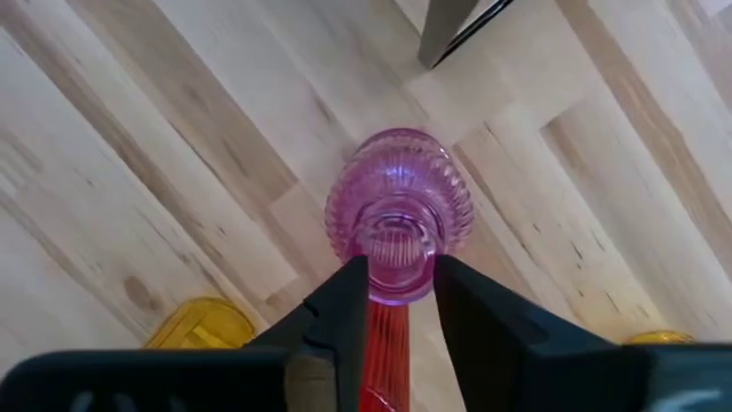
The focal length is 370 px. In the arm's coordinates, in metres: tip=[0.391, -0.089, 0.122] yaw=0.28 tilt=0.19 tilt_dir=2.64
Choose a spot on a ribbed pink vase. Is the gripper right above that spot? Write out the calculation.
Ribbed pink vase: at (399, 215)
Going straight down, the gripper lands at: (412, 254)
Gap right in the picture ~ -0.004 m
Gap up in the picture ~ 0.012 m
Picture right, in the arm's axes = (cos(yaw), sin(yaw)) = (cos(0.28), sin(0.28)) = (0.961, 0.276)
Picture up, in the arm's axes = (-sin(yaw), cos(yaw)) = (-0.276, 0.961)
Move = gap right * picture right + gap up * picture up = -0.004 * (0.961, 0.276) + 0.012 * (-0.276, 0.961) = (-0.007, 0.010) m
New position = tip + move = (0.391, -0.089) + (-0.007, 0.010) = (0.384, -0.079) m
Length of the move = sqrt((-0.007)**2 + 0.010**2) = 0.012 m
Lined up (within 0.02 m)? 0.012 < 0.02, so yes
